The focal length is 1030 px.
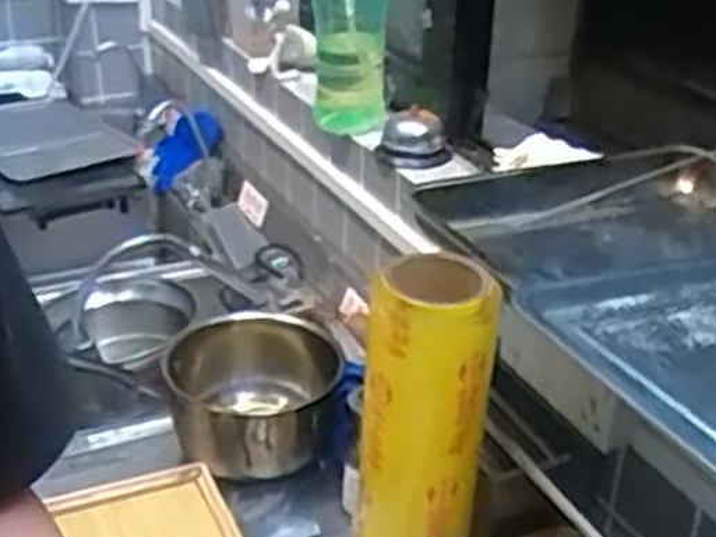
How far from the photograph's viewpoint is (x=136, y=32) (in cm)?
200.2

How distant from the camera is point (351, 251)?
4.578 ft

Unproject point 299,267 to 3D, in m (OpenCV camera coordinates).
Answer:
(-0.082, -0.002, 1.446)

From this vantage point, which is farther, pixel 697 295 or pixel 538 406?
pixel 538 406

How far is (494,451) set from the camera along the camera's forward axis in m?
0.94

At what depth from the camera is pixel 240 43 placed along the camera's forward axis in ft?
5.49

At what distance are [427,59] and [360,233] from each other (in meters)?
0.24

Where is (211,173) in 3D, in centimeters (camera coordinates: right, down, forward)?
(-23.5, -15.2, 165.7)

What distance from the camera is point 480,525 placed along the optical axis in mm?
952

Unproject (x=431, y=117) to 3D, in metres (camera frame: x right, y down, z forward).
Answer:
(0.089, -0.181, 1.244)

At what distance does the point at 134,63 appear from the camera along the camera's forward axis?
2.00 metres

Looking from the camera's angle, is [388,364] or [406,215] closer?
[388,364]

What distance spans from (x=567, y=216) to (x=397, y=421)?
37.8 centimetres

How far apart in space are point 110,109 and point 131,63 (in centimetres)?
10.0

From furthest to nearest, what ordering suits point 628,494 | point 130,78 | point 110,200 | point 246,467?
point 130,78 → point 110,200 → point 246,467 → point 628,494

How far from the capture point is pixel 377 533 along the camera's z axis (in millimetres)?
919

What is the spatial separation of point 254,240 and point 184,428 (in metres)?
0.56

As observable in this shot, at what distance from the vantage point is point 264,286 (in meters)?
1.34

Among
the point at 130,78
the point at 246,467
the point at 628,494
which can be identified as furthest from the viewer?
the point at 130,78

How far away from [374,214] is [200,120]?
0.56 metres

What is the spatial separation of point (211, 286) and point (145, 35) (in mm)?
810

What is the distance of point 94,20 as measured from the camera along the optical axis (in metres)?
2.00

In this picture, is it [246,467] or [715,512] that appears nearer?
[715,512]
